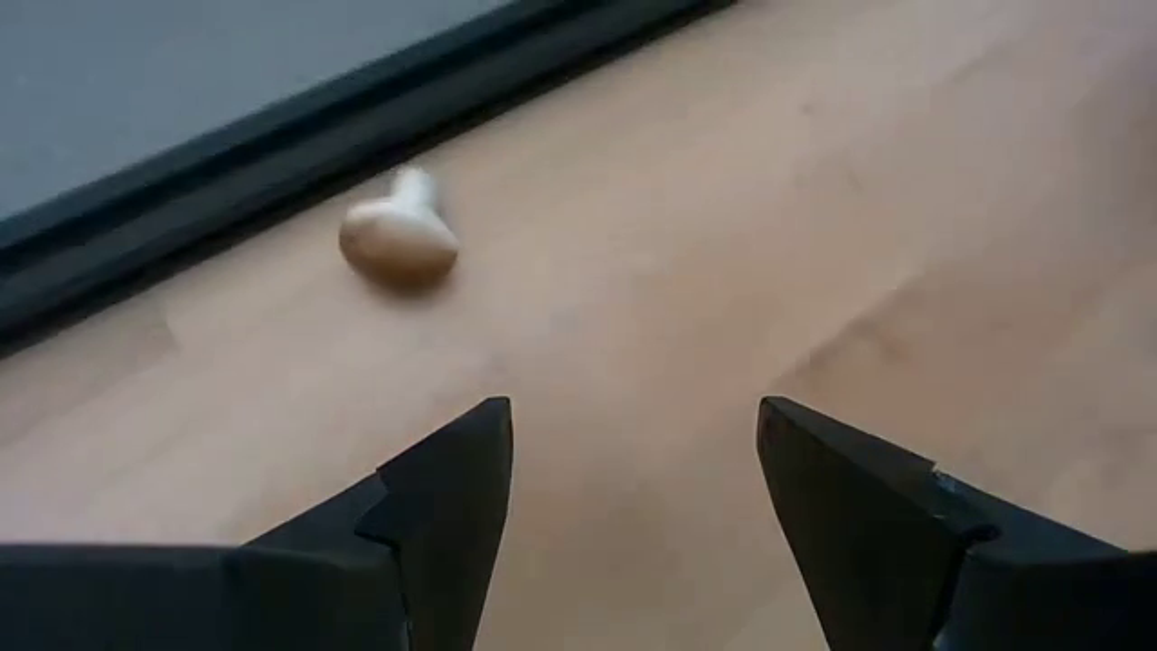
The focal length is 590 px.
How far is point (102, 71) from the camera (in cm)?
16.3
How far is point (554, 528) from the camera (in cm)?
15.7
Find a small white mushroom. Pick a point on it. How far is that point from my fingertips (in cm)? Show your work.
Where the fingertips would meet: at (637, 434), depth ≈ 11.0 cm
Small white mushroom: at (400, 243), depth ≈ 15.8 cm
Ahead = object depth − fingertip depth = 15.8 − 11.0 = 4.8 cm
Right of the fingertips ≈ -5.9 cm
Down from the fingertips ≈ -4.3 cm
Distance = √(ahead² + right² + down²) = √(4.8² + (-5.9)² + (-4.3)²) = 8.7 cm
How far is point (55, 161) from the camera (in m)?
0.153
